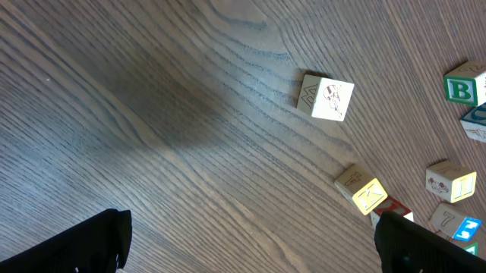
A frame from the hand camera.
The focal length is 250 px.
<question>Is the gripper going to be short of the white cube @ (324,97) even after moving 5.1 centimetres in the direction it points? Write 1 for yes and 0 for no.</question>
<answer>1</answer>
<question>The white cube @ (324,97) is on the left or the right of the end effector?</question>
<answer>right</answer>
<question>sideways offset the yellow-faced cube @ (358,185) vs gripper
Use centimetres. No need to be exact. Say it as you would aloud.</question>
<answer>right eleven centimetres</answer>
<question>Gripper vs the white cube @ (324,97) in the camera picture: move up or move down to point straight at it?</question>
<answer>up</answer>
